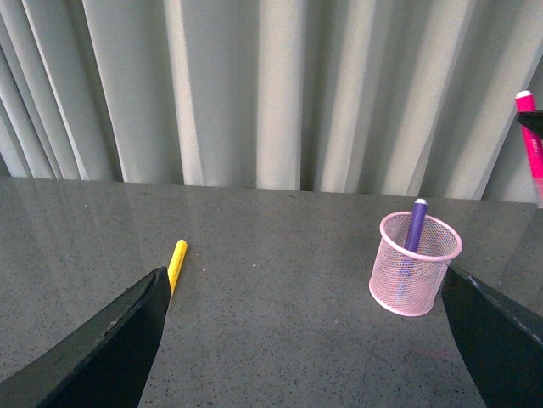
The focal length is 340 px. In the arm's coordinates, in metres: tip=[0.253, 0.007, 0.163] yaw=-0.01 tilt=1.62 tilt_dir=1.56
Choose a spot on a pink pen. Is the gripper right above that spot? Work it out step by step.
Pink pen: pixel (524, 98)
Spot straight below the gripper: below the image
Offset right in the image ≈ 0.213 m
Offset up in the image ≈ 0.223 m
Image right, in the arm's axes = (cos(yaw), sin(yaw)) = (cos(-0.01), sin(-0.01)) = (1.000, -0.010)
Image up, in the arm's axes = (-sin(yaw), cos(yaw)) = (0.010, 1.000)
Move = offset right · image right + offset up · image up = 0.213 · (1.000, -0.010) + 0.223 · (0.010, 1.000) = (0.215, 0.221) m
New position = tip + move = (0.253, 0.007) + (0.215, 0.221) = (0.468, 0.228) m
Distance to move = √(0.215² + 0.221²) = 0.308 m
Lined up (within 0.02 m)? 0.308 ≥ 0.02, so no
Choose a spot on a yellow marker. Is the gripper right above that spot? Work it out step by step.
Yellow marker: pixel (174, 268)
Spot straight below the gripper: below the image
Offset right in the image ≈ -0.131 m
Offset up in the image ≈ 0.282 m
Image right, in the arm's axes = (cos(yaw), sin(yaw)) = (cos(-0.01), sin(-0.01)) = (1.000, -0.010)
Image up, in the arm's axes = (-sin(yaw), cos(yaw)) = (0.010, 1.000)
Move = offset right · image right + offset up · image up = -0.131 · (1.000, -0.010) + 0.282 · (0.010, 1.000) = (-0.128, 0.283) m
New position = tip + move = (0.253, 0.007) + (-0.128, 0.283) = (0.125, 0.290) m
Distance to move = √((-0.128)² + 0.283²) = 0.311 m
Lined up (within 0.02 m)? 0.311 ≥ 0.02, so no
